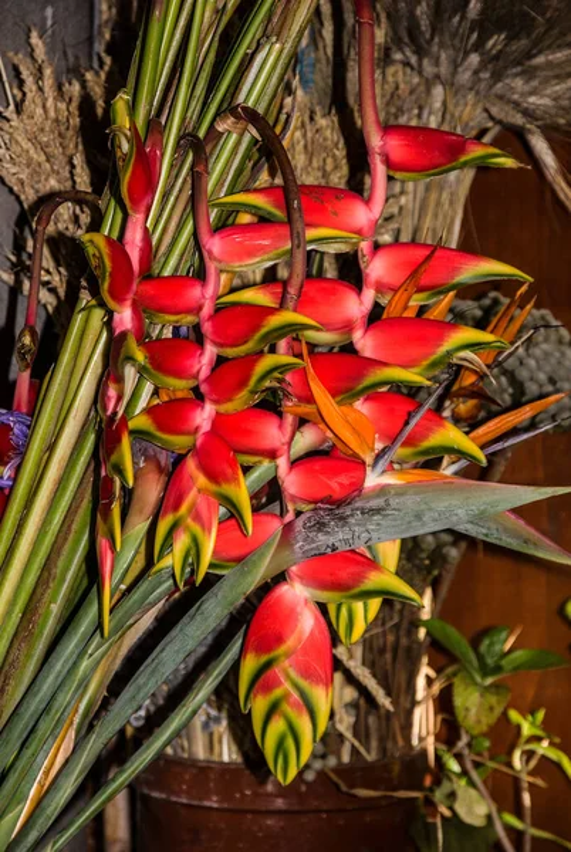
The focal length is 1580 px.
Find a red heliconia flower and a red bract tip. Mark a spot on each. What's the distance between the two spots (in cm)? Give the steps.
Red heliconia flower: pixel (287, 679), depth ~ 118.7 cm
Red bract tip: pixel (311, 208), depth ~ 119.1 cm
Gap in the image plane ~ 35.4 cm
Depth gap = 119.1 - 118.7 = 0.4 cm
Total distance = sqrt(gap in the image plane**2 + depth gap**2) = sqrt(35.4**2 + 0.4**2) = 35.4 cm
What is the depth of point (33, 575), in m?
1.311
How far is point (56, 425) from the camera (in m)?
1.341
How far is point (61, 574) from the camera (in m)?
1.316
